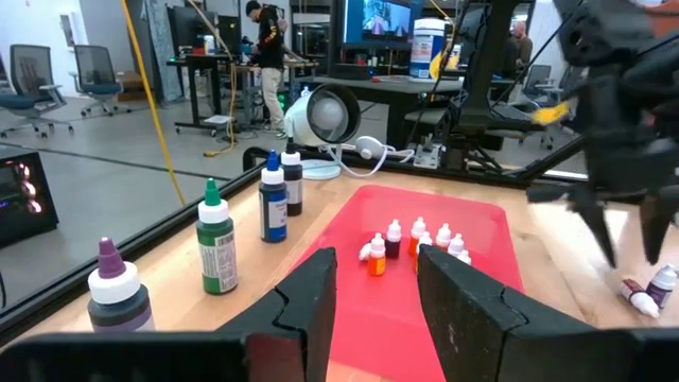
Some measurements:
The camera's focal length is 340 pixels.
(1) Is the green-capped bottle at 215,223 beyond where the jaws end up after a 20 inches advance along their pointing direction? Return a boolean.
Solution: false
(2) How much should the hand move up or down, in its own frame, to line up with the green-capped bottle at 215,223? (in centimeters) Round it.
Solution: For the arm to point straight at the green-capped bottle at 215,223, its up/down shift in gripper coordinates is 8 centimeters down.
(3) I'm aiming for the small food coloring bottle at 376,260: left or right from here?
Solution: Right, I think.
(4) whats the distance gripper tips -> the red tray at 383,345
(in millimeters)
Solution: The red tray at 383,345 is 183 millimeters away.
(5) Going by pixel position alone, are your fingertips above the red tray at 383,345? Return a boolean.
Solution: True.
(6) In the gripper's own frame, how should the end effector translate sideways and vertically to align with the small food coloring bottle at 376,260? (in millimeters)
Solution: Move 26 millimeters to the right and 142 millimeters down.
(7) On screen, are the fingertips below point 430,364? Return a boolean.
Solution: False.
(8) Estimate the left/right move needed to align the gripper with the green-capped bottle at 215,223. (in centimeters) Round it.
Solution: Best guess: 13 centimeters to the left.
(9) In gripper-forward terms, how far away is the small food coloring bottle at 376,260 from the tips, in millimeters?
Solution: Approximately 237 millimeters.
